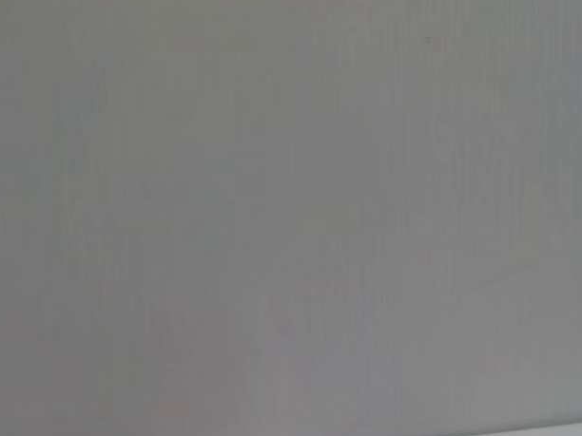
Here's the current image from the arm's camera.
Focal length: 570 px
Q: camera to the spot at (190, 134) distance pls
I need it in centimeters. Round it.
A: 35
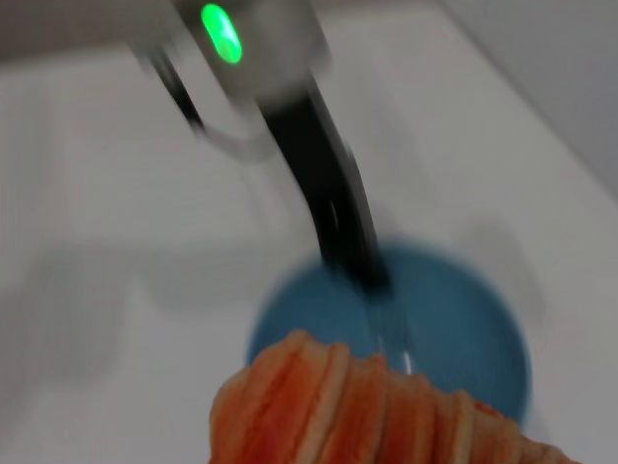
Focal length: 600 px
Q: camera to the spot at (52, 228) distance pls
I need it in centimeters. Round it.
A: 50
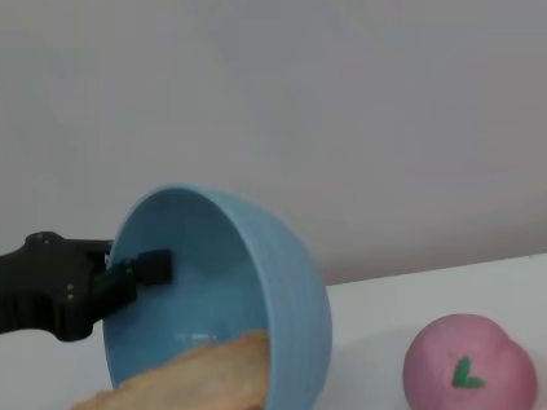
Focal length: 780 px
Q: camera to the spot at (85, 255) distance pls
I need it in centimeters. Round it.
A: 41
